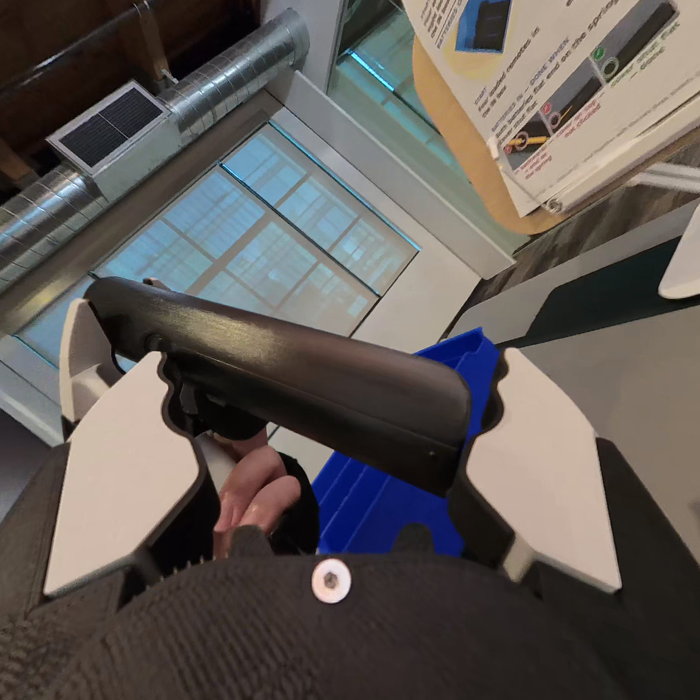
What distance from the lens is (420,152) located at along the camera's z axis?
10.657 feet

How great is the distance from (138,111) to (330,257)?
176.2 centimetres

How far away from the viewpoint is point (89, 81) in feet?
7.518

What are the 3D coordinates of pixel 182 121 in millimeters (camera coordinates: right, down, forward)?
(-1184, -1607, 2273)

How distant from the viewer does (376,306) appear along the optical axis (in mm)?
3173

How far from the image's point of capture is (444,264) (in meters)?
3.445

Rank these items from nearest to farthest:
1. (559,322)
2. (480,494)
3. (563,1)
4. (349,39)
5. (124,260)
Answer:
1. (480,494)
2. (563,1)
3. (559,322)
4. (124,260)
5. (349,39)

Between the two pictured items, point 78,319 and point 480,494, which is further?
point 78,319

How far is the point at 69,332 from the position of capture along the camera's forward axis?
12.8 cm

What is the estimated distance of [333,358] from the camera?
10.6cm

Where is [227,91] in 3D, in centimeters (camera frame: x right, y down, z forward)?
(-92.3, -193.6, 243.4)

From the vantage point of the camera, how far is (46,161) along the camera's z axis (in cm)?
230.3

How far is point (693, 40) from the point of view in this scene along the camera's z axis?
0.193 meters

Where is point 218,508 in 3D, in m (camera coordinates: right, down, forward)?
(-0.031, 0.038, 0.076)

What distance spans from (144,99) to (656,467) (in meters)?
2.934

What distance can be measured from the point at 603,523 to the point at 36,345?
344.3cm

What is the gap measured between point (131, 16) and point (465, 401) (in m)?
2.937

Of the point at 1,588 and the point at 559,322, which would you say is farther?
the point at 559,322

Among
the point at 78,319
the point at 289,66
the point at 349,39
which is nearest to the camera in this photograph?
the point at 78,319

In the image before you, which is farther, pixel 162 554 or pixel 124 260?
pixel 124 260

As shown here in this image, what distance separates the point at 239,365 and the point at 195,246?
3248 millimetres

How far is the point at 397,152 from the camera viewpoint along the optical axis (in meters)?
3.261

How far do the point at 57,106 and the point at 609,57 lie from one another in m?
3.351
